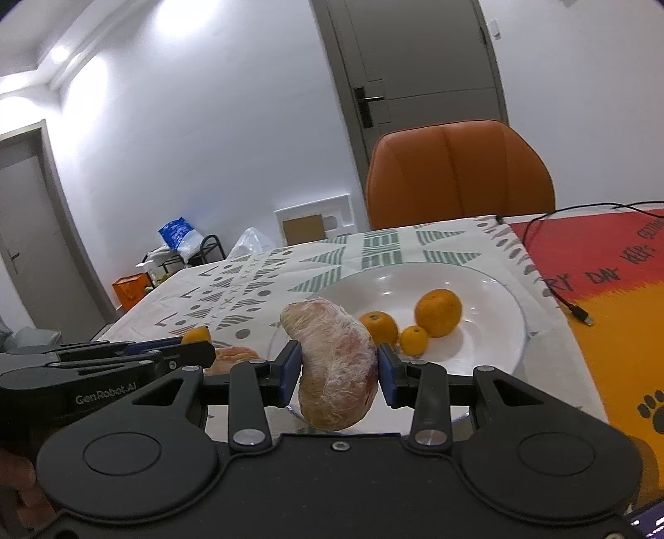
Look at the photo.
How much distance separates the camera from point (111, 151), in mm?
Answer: 1766 millimetres
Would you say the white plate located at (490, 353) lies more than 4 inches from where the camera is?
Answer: yes
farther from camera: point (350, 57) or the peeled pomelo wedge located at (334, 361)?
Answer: point (350, 57)
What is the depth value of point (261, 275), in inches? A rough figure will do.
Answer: 19 inches
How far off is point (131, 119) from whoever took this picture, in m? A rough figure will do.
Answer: 1.64 metres
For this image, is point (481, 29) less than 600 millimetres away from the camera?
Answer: no
